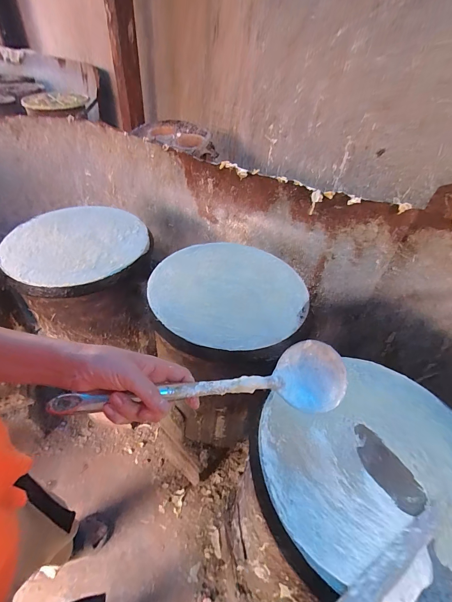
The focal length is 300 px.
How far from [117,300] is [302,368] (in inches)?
22.92

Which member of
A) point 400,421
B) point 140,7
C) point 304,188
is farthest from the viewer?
point 140,7

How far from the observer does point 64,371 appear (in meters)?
0.302

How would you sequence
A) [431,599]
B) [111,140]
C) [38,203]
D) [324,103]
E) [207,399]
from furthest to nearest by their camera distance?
1. [38,203]
2. [111,140]
3. [324,103]
4. [207,399]
5. [431,599]

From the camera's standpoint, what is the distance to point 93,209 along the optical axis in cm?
94.0

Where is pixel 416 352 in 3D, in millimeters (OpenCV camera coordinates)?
(605, 164, 941)

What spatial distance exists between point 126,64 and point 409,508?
215.3cm

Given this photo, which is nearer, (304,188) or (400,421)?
(400,421)

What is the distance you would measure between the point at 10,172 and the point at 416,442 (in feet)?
5.423

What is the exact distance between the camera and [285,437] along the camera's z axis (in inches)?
18.37

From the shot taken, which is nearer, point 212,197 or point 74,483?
point 212,197

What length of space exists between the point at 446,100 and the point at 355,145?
258 millimetres

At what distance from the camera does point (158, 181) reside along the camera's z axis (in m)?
1.081

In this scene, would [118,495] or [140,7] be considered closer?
[118,495]

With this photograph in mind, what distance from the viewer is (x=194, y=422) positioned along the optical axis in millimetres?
806

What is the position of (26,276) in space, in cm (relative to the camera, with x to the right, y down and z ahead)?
(-47.3, -5.9, 70.2)

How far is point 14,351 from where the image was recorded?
31.1 cm

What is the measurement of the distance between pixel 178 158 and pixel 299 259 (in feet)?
1.674

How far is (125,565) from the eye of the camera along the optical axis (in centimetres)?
96.9

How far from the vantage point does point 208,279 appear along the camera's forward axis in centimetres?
70.5

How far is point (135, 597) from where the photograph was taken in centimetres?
92.0

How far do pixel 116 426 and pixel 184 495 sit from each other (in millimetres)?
408

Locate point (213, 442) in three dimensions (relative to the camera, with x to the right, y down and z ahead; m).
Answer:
(-0.038, 0.419, 0.874)
